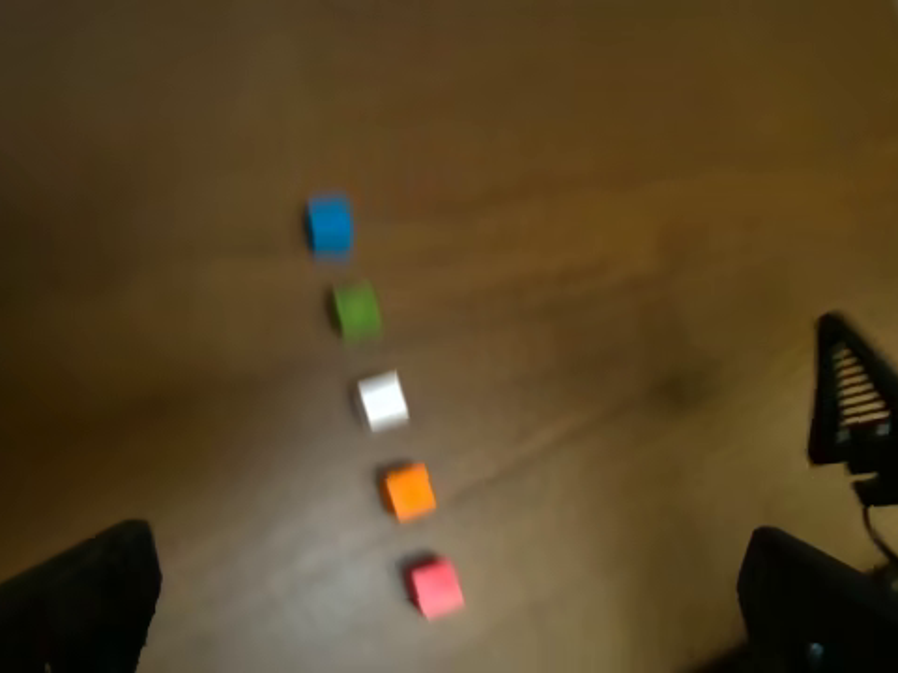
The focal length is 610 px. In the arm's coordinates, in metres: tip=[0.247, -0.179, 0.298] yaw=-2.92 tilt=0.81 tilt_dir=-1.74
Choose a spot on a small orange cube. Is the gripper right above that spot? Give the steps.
Small orange cube: pixel (406, 483)
Where the gripper would land: (284, 513)
Gap right in the image ≈ 0.071 m
Gap up in the image ≈ 0.021 m
Image right, in the arm's axes = (cos(yaw), sin(yaw)) = (cos(-2.92), sin(-2.92)) = (-0.976, -0.220)
Image up, in the arm's axes = (-sin(yaw), cos(yaw)) = (0.220, -0.976)
Move = gap right × image right + gap up × image up = 0.071 × (-0.976, -0.220) + 0.021 × (0.220, -0.976) = (-0.065, -0.036) m
New position = tip + move = (0.247, -0.179) + (-0.065, -0.036) = (0.182, -0.215) m
Distance to move = √((-0.065)² + (-0.036)²) = 0.074 m
Lined up (within 0.02 m)? 0.074 ≥ 0.02, so no
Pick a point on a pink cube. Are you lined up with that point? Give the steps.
Pink cube: pixel (436, 591)
Where the gripper would land: (284, 513)
Gap right in the image ≈ 0.094 m
Gap up in the image ≈ -0.044 m
Image right, in the arm's axes = (cos(yaw), sin(yaw)) = (cos(-2.92), sin(-2.92)) = (-0.976, -0.220)
Image up, in the arm's axes = (-sin(yaw), cos(yaw)) = (0.220, -0.976)
Move = gap right × image right + gap up × image up = 0.094 × (-0.976, -0.220) + (-0.044) × (0.220, -0.976) = (-0.101, 0.022) m
New position = tip + move = (0.247, -0.179) + (-0.101, 0.022) = (0.146, -0.157) m
Distance to move = √((-0.101)² + 0.022²) = 0.103 m
Lined up (within 0.02 m)? 0.103 ≥ 0.02, so no
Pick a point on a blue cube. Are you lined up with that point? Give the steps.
Blue cube: pixel (332, 227)
Where the gripper would land: (284, 513)
Gap right in the image ≈ 0.011 m
Gap up in the image ≈ 0.185 m
Image right, in the arm's axes = (cos(yaw), sin(yaw)) = (cos(-2.92), sin(-2.92)) = (-0.976, -0.220)
Image up, in the arm's axes = (-sin(yaw), cos(yaw)) = (0.220, -0.976)
Move = gap right × image right + gap up × image up = 0.011 × (-0.976, -0.220) + 0.185 × (0.220, -0.976) = (0.030, -0.183) m
New position = tip + move = (0.247, -0.179) + (0.030, -0.183) = (0.277, -0.362) m
Distance to move = √(0.030² + (-0.183)²) = 0.185 m
Lined up (within 0.02 m)? 0.185 ≥ 0.02, so no
